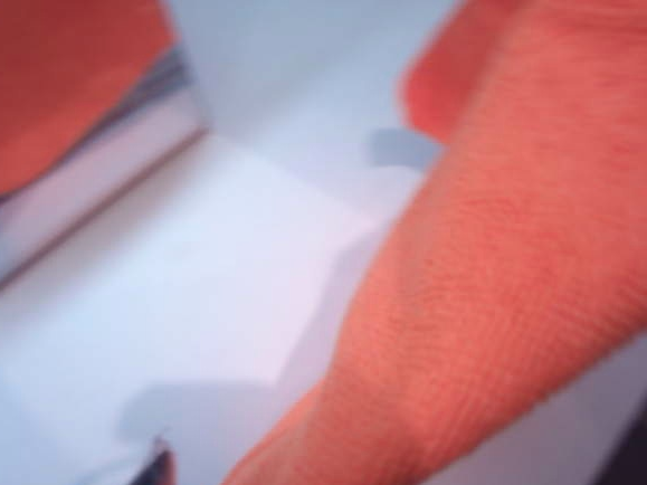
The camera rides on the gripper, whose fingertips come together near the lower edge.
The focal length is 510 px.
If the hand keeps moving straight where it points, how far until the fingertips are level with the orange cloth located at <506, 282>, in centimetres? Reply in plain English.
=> Projected onto the approach axis, the distance from the fingertips to the orange cloth located at <506, 282> comes to 2 cm.
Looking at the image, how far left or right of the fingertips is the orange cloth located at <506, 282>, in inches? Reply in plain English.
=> The off-center distance of the orange cloth located at <506, 282> from the gripper centerline is 2 in to the right.
